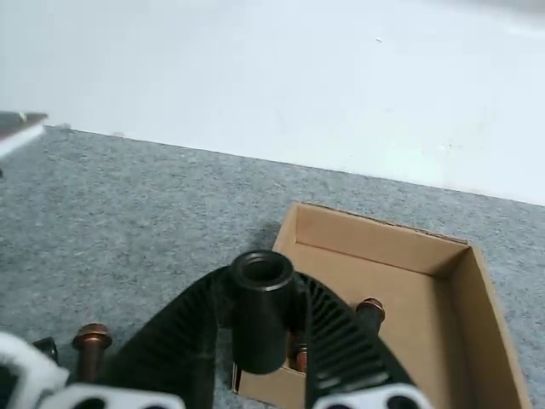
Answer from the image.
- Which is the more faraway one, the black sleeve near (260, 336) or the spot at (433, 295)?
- The spot at (433, 295).
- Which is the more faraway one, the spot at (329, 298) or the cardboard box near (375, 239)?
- The cardboard box near (375, 239).
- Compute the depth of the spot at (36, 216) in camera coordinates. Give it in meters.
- 0.318 m.
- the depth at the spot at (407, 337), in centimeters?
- 27.0 cm.
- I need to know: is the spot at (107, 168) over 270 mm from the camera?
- Yes.
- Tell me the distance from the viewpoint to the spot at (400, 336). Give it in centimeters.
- 27.1 cm.
